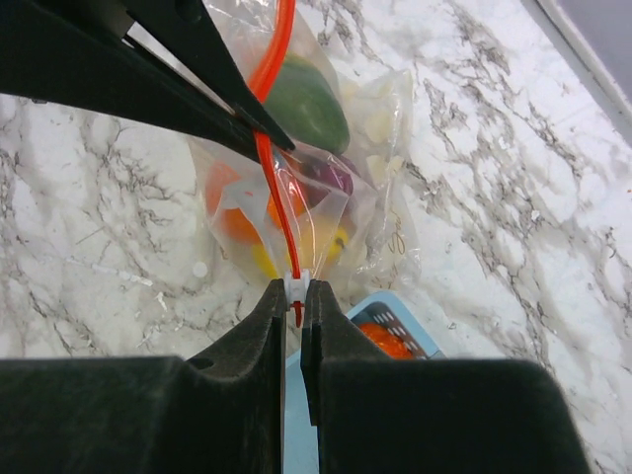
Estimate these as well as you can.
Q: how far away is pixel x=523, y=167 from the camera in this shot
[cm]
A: Close to 42.1 cm.
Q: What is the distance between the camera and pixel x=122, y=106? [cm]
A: The camera is 10.7 cm from pixel x=122, y=106.
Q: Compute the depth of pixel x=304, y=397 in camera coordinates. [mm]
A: 359 mm.
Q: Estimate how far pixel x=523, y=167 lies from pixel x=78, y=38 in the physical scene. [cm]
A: They're about 43.7 cm apart.
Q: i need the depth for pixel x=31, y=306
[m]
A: It's about 0.372 m away.
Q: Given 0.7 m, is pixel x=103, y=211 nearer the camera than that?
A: yep
